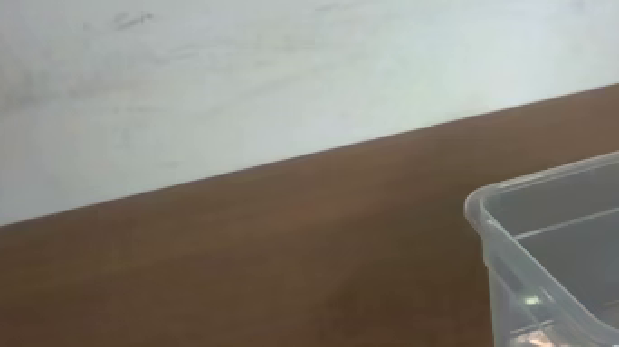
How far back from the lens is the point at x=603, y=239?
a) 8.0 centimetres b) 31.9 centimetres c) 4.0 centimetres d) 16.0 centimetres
b
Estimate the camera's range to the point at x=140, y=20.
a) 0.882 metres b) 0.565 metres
b
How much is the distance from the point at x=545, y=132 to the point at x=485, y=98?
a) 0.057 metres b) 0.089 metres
b
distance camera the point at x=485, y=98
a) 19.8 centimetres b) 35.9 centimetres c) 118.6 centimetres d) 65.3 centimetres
d
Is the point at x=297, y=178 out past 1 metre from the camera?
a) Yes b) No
b
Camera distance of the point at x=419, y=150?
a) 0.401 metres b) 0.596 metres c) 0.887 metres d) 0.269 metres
b
